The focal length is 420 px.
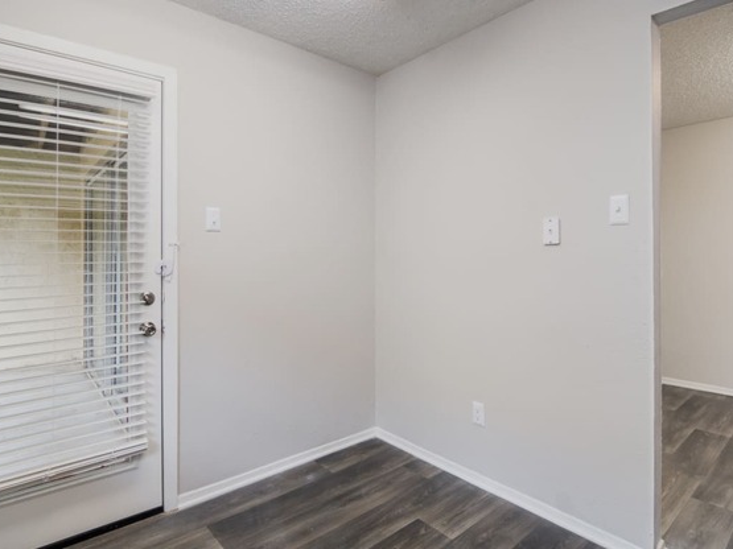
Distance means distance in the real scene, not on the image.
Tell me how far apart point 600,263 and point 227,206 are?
1.76 meters

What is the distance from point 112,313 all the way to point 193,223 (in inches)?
20.6

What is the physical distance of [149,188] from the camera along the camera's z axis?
76.9 inches

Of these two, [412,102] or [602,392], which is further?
[412,102]

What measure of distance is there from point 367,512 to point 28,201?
6.33 ft

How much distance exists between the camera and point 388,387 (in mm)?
2740

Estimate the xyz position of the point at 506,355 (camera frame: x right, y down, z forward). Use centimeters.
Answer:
(70, 40, 206)

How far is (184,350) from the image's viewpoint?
2.05 m

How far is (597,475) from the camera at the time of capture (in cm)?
173

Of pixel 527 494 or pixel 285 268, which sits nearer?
pixel 527 494

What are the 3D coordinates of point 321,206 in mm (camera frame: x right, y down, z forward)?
(-262, -403, 2521)

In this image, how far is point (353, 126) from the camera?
266 centimetres

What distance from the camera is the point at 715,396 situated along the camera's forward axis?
3484mm

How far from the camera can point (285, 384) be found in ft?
7.88

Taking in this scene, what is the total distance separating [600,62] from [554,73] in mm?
206

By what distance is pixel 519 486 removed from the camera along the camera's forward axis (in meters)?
2.02

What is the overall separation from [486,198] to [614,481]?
138 cm

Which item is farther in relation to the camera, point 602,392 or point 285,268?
point 285,268

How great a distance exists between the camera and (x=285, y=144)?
2365 millimetres

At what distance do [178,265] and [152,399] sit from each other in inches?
24.1

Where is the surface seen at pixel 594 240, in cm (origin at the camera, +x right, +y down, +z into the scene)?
(96, -14, 172)
